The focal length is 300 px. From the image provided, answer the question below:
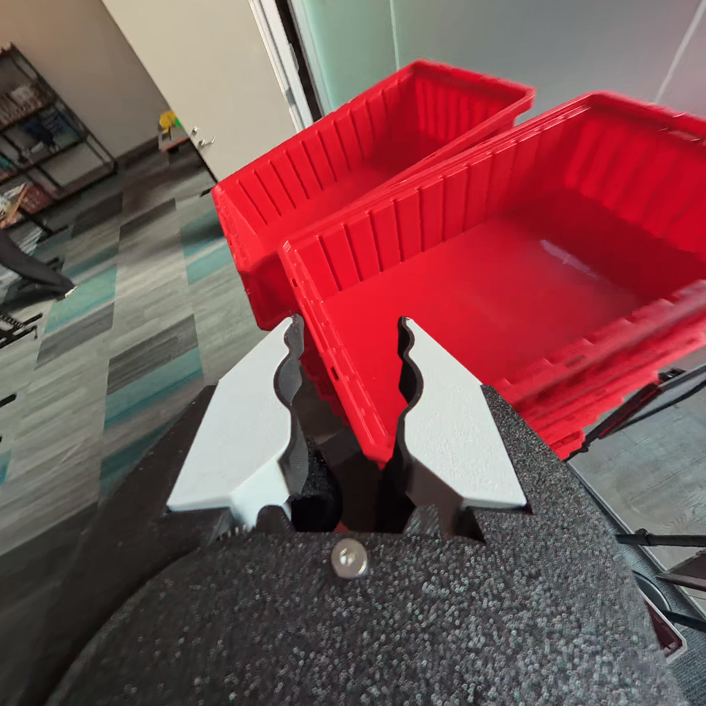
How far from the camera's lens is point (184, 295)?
3122mm

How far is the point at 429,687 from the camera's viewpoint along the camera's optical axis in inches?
1.48

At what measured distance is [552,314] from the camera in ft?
1.100

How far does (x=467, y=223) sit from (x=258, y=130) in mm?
3089

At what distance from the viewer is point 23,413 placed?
2.824 metres

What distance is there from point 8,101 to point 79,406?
5812mm

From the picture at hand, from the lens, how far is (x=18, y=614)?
183.1cm

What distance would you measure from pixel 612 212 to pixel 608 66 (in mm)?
456

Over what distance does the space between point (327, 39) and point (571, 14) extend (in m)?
1.464

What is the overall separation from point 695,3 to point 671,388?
59.0 cm

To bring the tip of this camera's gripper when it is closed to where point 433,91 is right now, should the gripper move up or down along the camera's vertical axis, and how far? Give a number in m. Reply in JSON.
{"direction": "up", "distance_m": 0.412}

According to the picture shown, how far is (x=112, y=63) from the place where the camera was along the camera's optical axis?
4953 mm

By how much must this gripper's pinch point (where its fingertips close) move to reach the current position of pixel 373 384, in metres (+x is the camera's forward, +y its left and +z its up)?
(0.186, -0.024, -0.050)

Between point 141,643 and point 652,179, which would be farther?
point 652,179

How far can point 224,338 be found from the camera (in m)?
2.620

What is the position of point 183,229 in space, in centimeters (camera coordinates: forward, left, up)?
(389.6, 222.7, 162.8)

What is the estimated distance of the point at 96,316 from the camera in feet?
11.055

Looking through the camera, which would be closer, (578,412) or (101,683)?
(101,683)

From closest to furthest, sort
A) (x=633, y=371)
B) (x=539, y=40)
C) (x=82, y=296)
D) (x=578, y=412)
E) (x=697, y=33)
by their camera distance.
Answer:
(x=633, y=371)
(x=578, y=412)
(x=697, y=33)
(x=539, y=40)
(x=82, y=296)

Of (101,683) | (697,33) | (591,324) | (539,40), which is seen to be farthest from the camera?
(539,40)

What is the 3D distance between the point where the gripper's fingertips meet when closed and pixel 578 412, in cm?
27.5

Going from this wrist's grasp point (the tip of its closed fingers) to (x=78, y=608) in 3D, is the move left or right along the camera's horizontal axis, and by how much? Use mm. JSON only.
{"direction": "left", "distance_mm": 44}

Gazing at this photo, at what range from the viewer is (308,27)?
5.376 feet

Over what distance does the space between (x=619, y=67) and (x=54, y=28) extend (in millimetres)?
7799

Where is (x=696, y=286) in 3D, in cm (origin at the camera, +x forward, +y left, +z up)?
(20.4, -23.6, 4.6)

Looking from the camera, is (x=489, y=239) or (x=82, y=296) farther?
(x=82, y=296)

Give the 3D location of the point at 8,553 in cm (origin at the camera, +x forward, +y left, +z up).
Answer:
(207.2, 240.9, -140.6)
